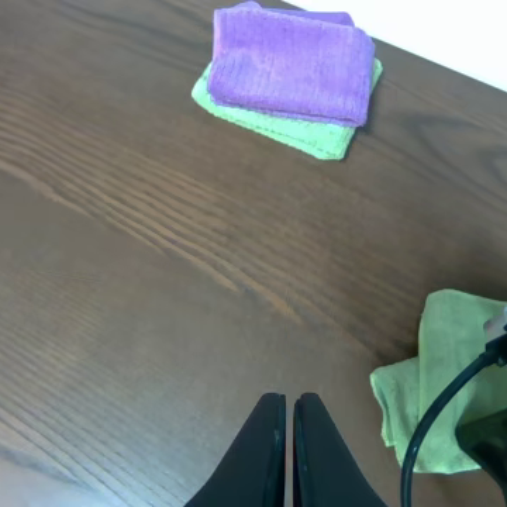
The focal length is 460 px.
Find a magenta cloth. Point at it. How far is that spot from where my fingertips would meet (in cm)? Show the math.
Where the fingertips would meet: at (283, 416), depth ≈ 9.5 cm
Magenta cloth: at (292, 58), depth ≈ 43.6 cm
Ahead = object depth − fingertip depth = 43.6 − 9.5 = 34.1 cm
Right of the fingertips ≈ 0.5 cm
Down from the fingertips ≈ -22.1 cm
Straight-line distance = √(ahead² + right² + down²) = √(34.1² + 0.5² + (-22.1)²) = 40.6 cm
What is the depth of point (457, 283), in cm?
41.3
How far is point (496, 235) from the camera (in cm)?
43.7
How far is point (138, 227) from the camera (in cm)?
41.6
